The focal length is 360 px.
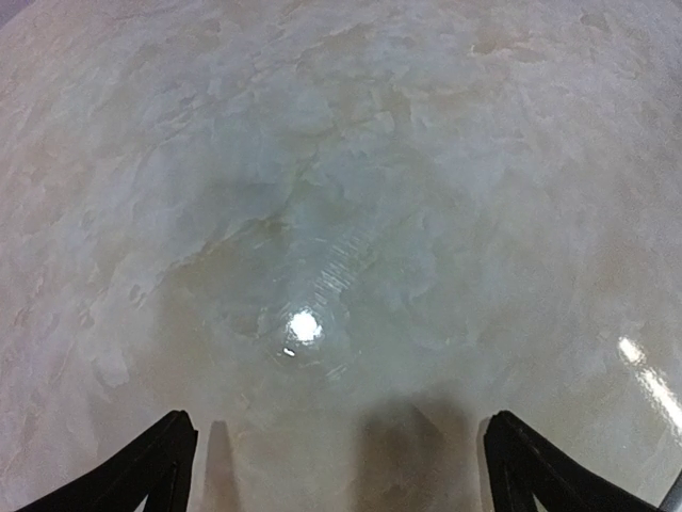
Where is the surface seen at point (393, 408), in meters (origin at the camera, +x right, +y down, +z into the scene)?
(0.018, 0.052, 0.112)

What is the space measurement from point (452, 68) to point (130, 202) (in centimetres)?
17.2

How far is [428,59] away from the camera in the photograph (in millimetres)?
170

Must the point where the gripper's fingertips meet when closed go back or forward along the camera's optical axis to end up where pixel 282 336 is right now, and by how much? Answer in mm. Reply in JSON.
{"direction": "forward", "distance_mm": 30}

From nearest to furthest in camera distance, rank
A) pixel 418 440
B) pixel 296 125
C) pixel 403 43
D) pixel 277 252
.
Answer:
pixel 418 440, pixel 277 252, pixel 296 125, pixel 403 43

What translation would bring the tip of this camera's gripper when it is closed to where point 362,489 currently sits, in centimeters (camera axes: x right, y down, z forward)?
(0.8, 2.6, 0.9)

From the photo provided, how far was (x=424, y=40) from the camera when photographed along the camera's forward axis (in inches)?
6.96

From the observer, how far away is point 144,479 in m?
0.064

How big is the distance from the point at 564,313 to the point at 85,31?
37.3 centimetres

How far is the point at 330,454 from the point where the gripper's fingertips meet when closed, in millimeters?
21

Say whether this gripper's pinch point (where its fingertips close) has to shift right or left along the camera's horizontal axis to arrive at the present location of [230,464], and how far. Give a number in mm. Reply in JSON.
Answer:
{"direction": "left", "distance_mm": 37}

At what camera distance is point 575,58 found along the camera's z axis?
174mm

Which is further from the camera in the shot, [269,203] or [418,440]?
[269,203]

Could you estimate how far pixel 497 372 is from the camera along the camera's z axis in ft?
0.374

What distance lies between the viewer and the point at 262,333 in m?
0.123

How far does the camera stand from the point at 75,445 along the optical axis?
10.7cm

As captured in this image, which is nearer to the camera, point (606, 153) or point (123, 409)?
point (123, 409)

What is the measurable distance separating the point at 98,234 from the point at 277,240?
3.41 inches

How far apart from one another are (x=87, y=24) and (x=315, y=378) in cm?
33.1

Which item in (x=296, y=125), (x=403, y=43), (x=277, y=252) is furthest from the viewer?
(x=403, y=43)

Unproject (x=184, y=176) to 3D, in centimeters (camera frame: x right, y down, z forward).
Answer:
(-6.8, -3.3, 14.9)

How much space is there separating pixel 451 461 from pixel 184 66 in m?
0.229

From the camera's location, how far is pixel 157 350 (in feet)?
0.399

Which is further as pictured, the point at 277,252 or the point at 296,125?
the point at 296,125

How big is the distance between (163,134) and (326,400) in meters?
0.142

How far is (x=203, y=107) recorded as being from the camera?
0.164 metres

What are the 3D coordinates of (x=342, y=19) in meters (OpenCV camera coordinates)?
(0.002, -0.137, 0.186)
